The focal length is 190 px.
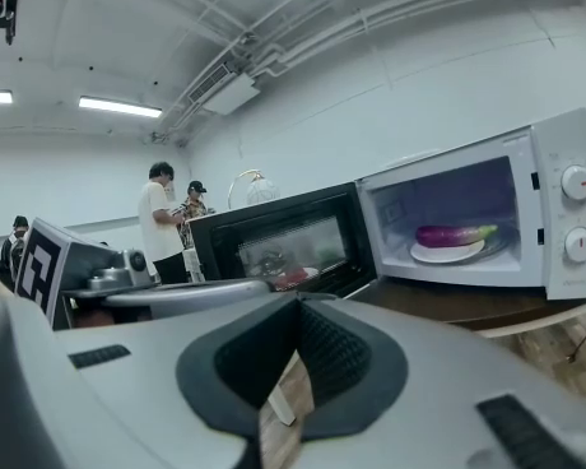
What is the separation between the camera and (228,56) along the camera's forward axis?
186.5 cm

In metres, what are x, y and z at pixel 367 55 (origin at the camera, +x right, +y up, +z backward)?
(0.959, 2.213, -1.678)

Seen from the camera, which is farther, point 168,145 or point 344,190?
point 168,145

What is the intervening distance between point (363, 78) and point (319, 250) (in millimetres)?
2559

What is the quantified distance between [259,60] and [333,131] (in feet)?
4.70

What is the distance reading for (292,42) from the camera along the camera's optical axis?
1761 millimetres

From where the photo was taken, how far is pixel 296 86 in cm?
229.8

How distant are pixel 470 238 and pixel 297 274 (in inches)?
13.60

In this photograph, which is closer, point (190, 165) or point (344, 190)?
point (344, 190)

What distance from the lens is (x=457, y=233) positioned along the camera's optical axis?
1.029ft

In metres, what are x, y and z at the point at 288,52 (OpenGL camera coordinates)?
(-0.068, 2.175, -1.694)

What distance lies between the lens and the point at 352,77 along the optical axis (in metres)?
1.88

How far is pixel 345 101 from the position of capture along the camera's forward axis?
2.04 meters

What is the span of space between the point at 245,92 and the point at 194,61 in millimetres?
946

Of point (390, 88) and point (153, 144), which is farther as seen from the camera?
point (153, 144)

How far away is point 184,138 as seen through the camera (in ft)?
12.19

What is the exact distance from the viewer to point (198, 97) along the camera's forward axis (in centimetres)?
227.1

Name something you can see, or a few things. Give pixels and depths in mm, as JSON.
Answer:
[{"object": "eggplant", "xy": [456, 235], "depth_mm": 315}]
